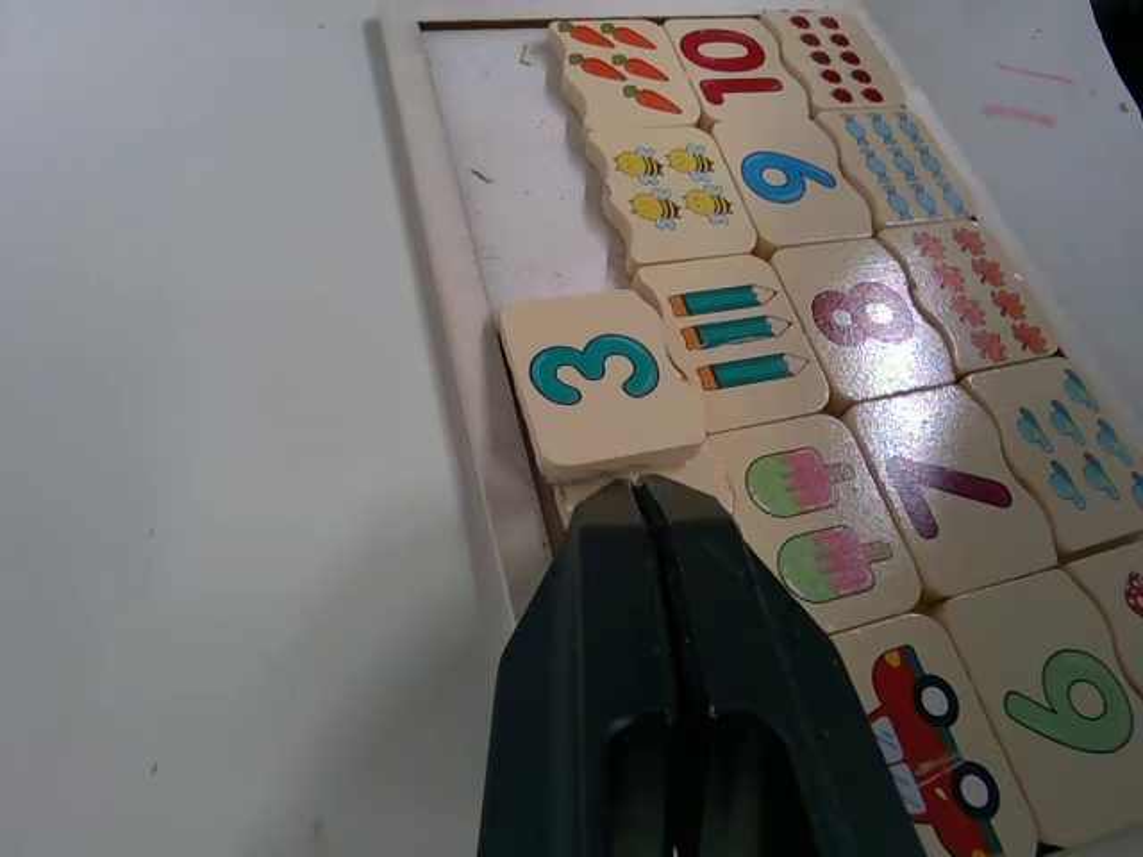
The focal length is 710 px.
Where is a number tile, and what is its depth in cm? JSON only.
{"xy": [604, 400], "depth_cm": 11.7}
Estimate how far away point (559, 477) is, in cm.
11.2
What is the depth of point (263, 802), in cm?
8.9
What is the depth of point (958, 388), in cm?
13.3
